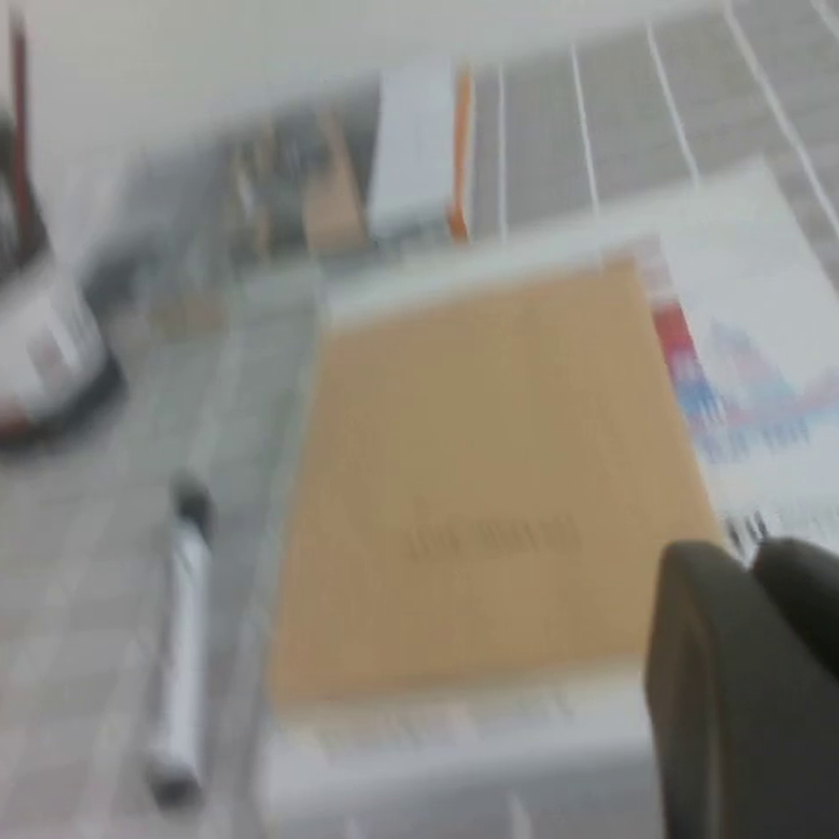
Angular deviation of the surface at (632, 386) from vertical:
84 degrees
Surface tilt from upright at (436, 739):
81 degrees
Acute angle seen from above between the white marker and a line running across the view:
83 degrees
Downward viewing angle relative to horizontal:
35 degrees
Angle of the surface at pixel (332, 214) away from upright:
88 degrees
